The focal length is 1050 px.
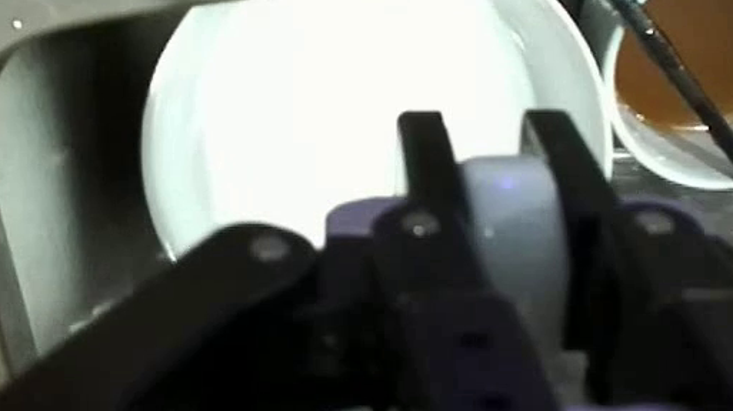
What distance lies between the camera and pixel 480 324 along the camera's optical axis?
103 millimetres

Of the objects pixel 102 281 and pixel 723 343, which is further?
pixel 102 281

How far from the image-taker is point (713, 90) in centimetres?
40.5

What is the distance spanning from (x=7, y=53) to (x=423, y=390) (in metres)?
0.172

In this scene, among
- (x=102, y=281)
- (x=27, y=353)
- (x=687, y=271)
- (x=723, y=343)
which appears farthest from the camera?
(x=102, y=281)

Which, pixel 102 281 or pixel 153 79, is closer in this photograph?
pixel 153 79

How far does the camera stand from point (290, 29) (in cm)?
35.1

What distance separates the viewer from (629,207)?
136mm

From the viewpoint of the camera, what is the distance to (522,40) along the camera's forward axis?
1.172 feet

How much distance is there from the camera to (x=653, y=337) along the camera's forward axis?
116 millimetres

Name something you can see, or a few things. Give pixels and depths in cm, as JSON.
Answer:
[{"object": "white dish", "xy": [349, 100], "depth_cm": 36.1}]

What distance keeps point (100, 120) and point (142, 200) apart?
0.118ft

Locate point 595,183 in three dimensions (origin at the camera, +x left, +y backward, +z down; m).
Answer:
(-0.031, -0.145, -0.003)

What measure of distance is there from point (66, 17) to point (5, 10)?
0.54 inches

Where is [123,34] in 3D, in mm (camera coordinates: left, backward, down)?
(84, -355, -59)

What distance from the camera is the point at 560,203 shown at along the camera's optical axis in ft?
0.472

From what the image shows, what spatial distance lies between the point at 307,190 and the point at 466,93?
0.212 ft

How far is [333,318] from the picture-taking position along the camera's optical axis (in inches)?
4.92
